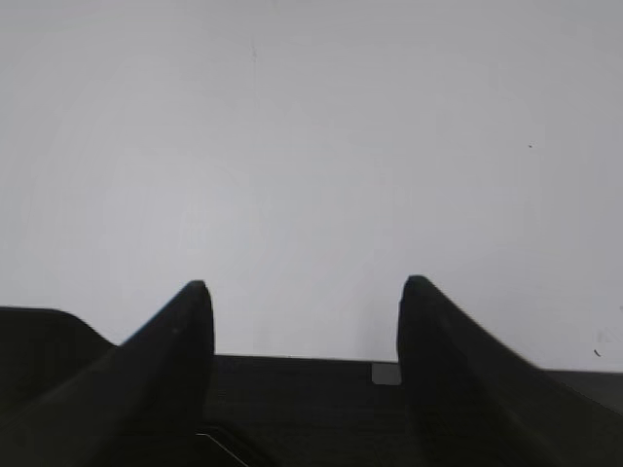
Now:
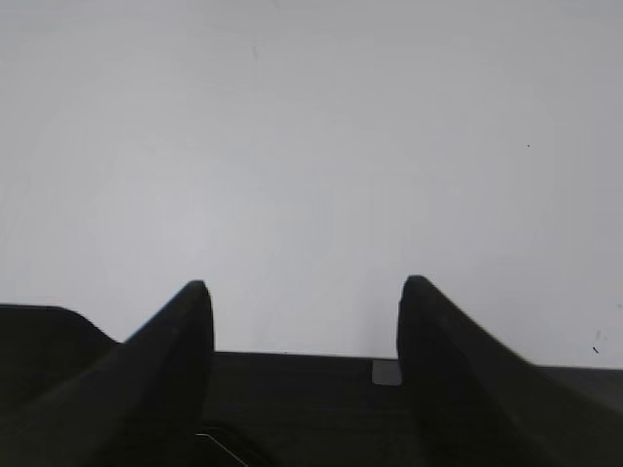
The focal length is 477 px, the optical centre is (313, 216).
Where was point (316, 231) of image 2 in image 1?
[316, 232]
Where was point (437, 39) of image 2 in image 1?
[438, 39]
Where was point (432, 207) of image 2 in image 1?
[433, 209]
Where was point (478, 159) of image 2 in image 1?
[479, 159]
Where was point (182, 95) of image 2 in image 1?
[180, 95]
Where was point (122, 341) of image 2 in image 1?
[118, 343]
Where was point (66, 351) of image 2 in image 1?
[63, 354]
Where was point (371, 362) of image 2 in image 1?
[370, 364]
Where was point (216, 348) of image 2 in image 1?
[216, 351]
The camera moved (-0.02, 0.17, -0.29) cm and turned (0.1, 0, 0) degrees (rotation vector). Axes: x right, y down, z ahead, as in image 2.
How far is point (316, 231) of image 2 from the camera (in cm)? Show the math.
Same point in image 1: (316, 232)
Lens distortion: small
Without the rotation = (316, 232) rotated by (-0.1, 0, 0) degrees = (316, 233)
Shift in y = 233 - 231 = 2 px, too small to triangulate
Estimated depth ≈ 32.9 cm
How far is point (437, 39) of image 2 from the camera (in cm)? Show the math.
Same point in image 1: (438, 39)
Lens distortion: small
Without the rotation = (438, 39) rotated by (-0.1, 0, 0) degrees = (438, 40)
Shift in x = 438 - 437 = 1 px, too small to triangulate
Estimated depth ≈ 38.7 cm
